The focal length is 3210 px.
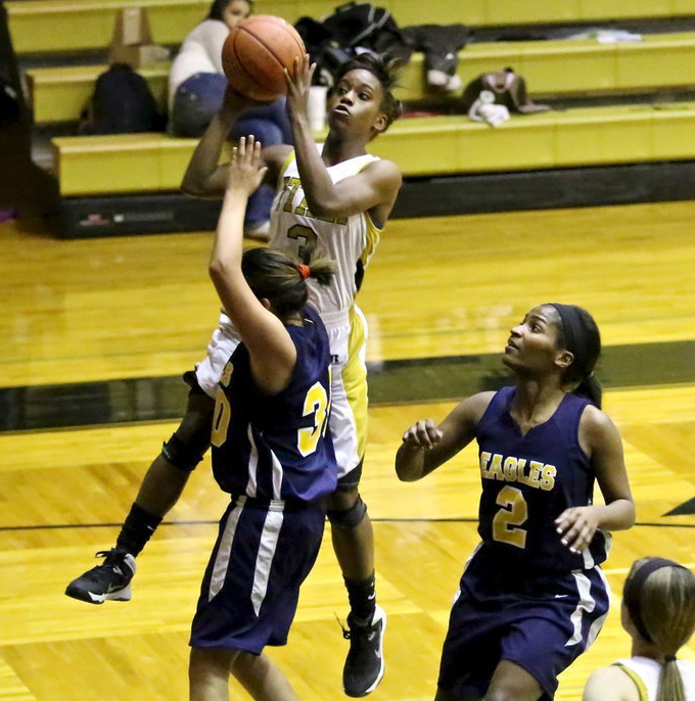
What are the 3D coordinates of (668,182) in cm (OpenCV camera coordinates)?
(216, -113, 2160)

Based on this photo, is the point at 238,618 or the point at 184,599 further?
the point at 184,599

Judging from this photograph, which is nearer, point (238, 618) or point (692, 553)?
point (238, 618)

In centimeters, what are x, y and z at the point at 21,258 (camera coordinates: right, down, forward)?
(-195, -55, 1920)

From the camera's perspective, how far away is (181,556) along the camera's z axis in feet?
35.5

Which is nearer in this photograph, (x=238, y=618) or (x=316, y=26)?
(x=238, y=618)

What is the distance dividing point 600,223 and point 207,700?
13504 mm

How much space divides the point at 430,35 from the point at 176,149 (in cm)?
244

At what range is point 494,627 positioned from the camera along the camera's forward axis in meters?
6.87

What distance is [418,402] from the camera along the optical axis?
45.4ft

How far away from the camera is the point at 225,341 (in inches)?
327

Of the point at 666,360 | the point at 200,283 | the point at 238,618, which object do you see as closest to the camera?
the point at 238,618

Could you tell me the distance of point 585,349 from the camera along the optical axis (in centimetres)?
696

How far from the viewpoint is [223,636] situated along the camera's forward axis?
7177 millimetres

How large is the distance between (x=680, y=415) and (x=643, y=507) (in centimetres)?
195

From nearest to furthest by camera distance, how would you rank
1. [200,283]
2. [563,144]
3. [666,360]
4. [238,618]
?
[238,618] < [666,360] < [200,283] < [563,144]

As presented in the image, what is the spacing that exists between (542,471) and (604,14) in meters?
16.3

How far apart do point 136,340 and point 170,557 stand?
16.8ft

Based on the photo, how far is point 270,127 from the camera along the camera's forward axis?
1958cm

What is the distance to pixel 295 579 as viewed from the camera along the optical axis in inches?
289

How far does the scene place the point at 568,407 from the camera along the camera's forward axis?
6.97 m

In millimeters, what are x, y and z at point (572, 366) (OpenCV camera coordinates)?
(490, 34, 6975)

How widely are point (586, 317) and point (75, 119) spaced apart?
47.8 feet
